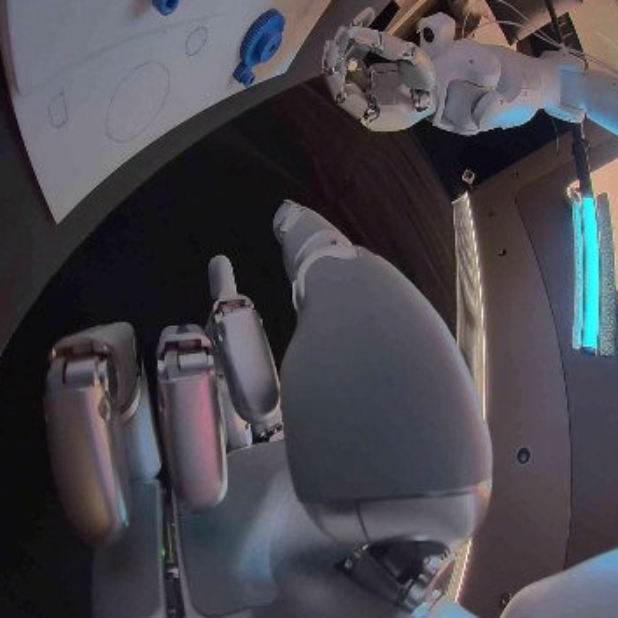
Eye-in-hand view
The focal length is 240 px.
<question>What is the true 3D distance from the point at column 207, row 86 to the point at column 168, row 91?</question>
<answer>5.8 centimeters</answer>
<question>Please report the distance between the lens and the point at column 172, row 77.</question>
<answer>14.4 centimeters</answer>
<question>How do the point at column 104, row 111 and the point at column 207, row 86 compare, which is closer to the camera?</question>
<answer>the point at column 104, row 111</answer>
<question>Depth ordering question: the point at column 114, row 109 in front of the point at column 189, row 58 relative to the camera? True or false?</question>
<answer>true</answer>
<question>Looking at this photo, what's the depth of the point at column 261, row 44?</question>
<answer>18.9 centimeters</answer>
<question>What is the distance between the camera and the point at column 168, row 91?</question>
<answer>15.4 centimeters</answer>
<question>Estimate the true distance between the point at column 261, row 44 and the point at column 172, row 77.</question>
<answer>10.6 centimeters</answer>
